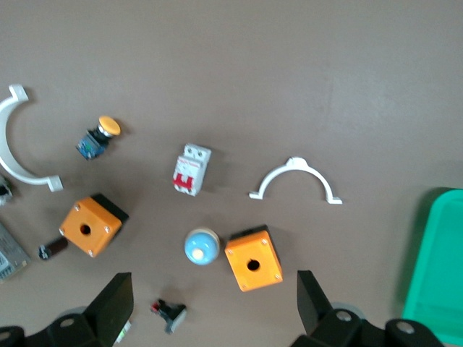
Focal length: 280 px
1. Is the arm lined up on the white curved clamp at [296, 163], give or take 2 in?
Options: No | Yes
No
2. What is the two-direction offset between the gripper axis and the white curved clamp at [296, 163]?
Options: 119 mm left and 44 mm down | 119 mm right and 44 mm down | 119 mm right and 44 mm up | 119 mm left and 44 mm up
119 mm right and 44 mm up
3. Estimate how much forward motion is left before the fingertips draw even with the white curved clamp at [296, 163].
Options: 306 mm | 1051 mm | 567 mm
306 mm
